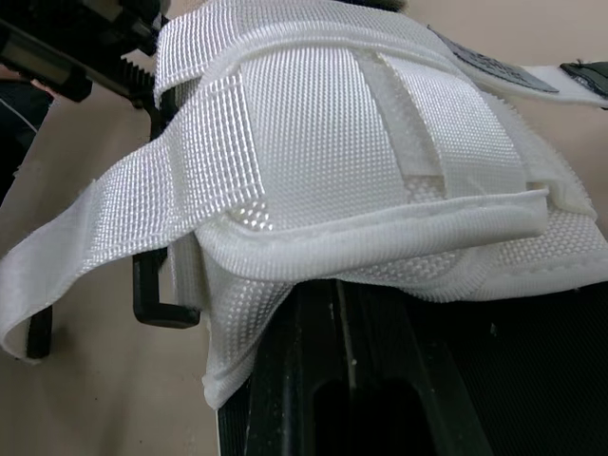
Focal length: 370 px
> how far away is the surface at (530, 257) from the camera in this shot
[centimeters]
Somewhere near 7.6 cm.
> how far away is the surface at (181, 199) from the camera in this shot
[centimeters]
Somewhere near 6.9 cm.
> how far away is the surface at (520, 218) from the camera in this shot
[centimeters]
Somewhere near 6.7 cm.
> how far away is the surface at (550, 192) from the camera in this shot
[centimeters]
Somewhere near 7.9 cm.
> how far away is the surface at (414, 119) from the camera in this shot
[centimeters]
Somewhere near 7.0 cm.
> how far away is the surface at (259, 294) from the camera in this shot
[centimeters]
Somewhere near 6.5 cm.
